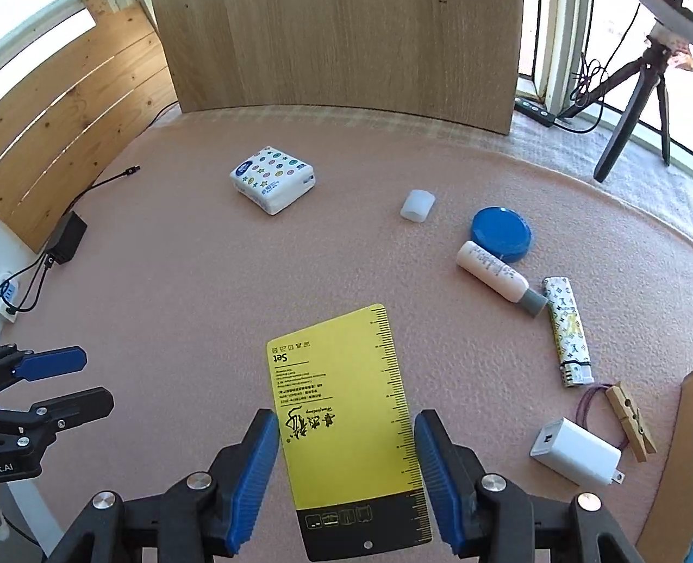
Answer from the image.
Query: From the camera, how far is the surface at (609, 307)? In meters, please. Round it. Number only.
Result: 0.20
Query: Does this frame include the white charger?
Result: yes
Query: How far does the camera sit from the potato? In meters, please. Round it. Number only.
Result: not in this picture
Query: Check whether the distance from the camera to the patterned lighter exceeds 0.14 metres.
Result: yes
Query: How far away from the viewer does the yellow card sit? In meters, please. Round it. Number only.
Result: 0.12
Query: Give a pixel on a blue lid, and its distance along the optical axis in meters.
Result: (501, 232), 0.24 metres
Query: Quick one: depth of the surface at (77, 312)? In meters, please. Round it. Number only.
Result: 0.30
